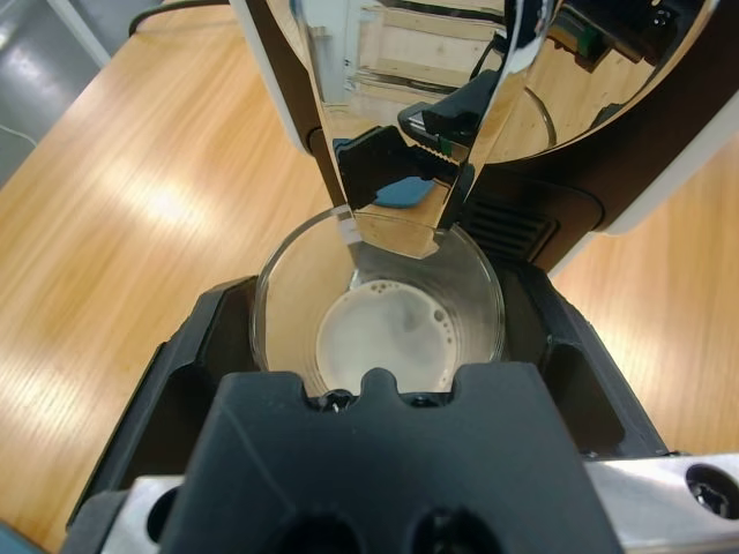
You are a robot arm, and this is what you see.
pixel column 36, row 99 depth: 1450 millimeters
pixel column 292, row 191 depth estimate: 239 millimeters
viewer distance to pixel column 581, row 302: 195 millimeters
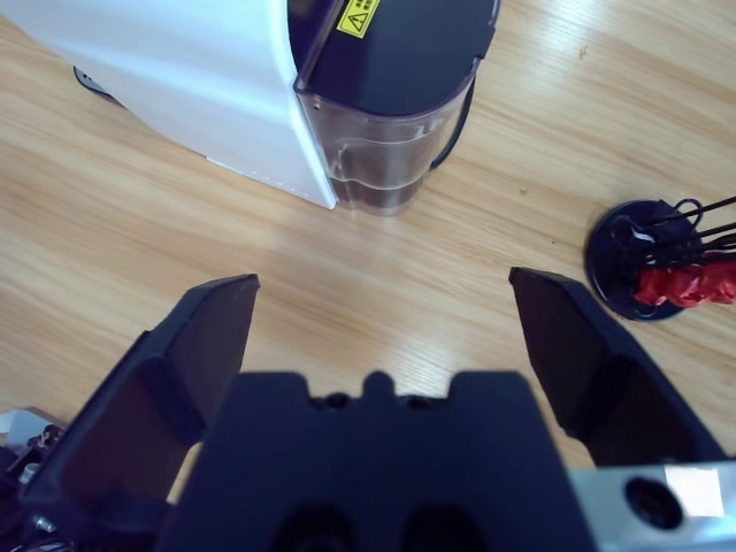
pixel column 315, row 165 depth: 218 millimeters
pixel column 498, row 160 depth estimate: 318 millimeters
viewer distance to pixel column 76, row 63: 208 millimeters
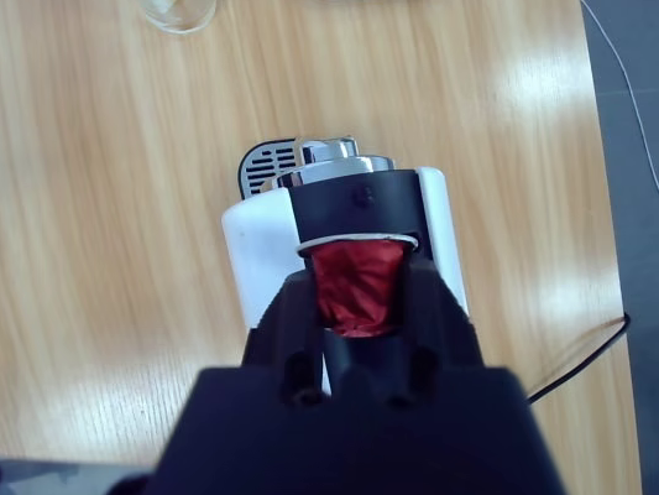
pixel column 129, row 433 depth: 312 millimeters
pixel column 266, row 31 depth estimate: 351 millimeters
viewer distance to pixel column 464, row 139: 384 millimeters
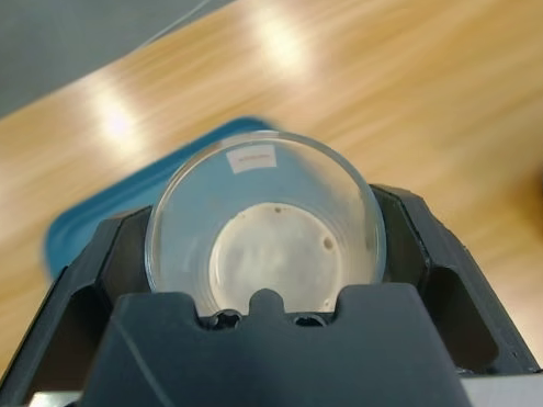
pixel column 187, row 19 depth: 1499 millimeters
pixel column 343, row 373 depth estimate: 46 millimeters
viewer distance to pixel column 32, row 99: 1468 millimeters
